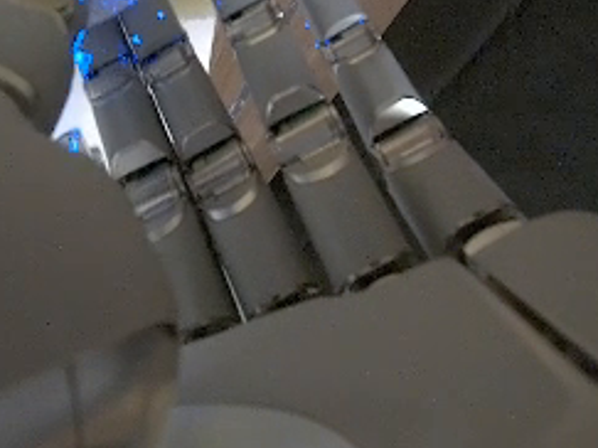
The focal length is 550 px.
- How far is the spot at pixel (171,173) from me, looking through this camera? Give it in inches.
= 4.2
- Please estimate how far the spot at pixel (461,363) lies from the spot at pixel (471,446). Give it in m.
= 0.008
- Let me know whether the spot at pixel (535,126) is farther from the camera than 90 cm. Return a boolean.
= False
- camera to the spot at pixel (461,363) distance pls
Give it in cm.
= 6.4
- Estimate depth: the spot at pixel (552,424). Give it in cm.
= 6.0
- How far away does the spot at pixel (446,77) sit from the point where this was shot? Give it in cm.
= 57.8
